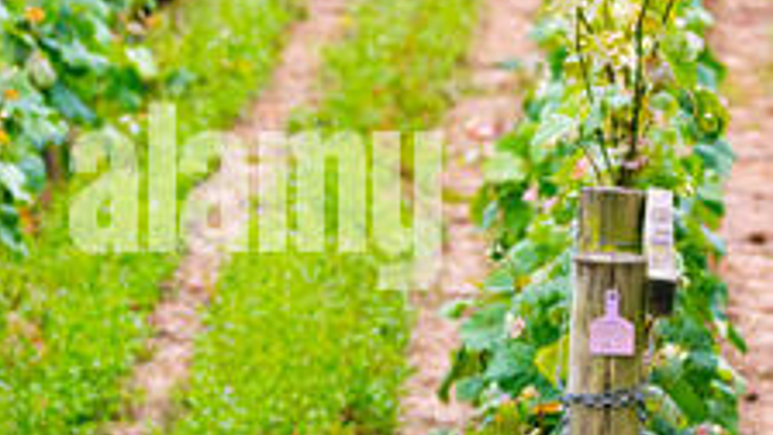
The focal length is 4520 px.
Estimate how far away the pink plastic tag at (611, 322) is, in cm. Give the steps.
Edge pixels: (611, 290), (611, 357)
Physical size ≈ 11.7 cm
Apparent size = 357 - 290 = 67 px
Distance from the camera = focal length * physical size / apparent size = 4520 * 11.7 / 67 = 789.3 cm
